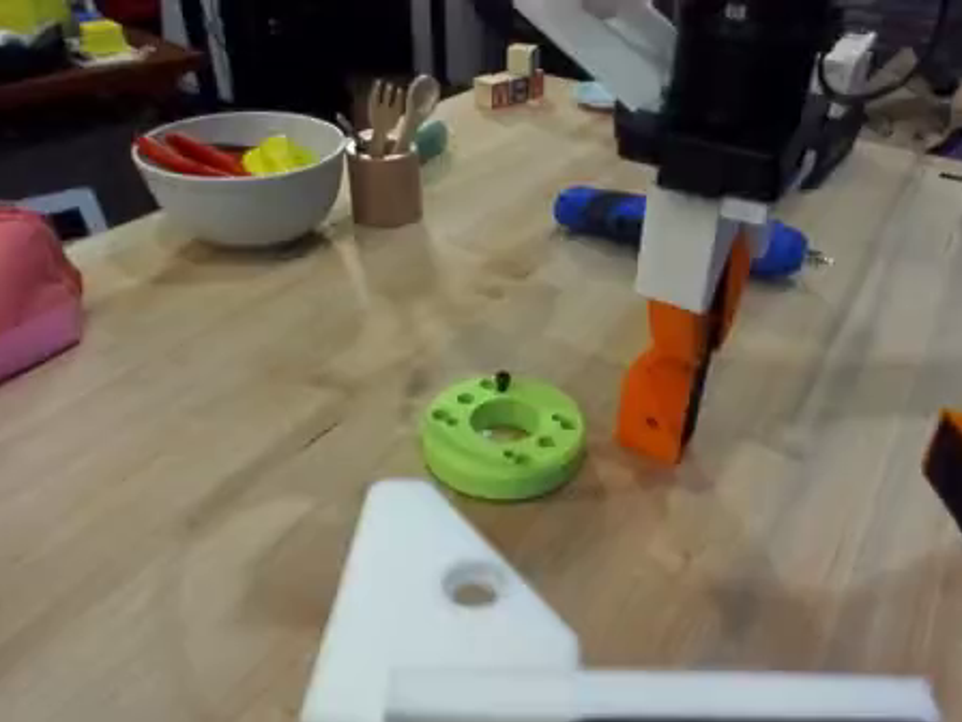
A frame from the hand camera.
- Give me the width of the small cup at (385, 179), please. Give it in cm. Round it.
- 6cm
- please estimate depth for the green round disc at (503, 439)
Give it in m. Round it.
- 0.44m
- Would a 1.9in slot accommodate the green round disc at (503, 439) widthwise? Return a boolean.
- false
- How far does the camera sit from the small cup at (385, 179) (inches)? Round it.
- 25in
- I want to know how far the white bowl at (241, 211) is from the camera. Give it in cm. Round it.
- 56cm
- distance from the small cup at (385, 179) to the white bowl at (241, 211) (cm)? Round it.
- 12cm
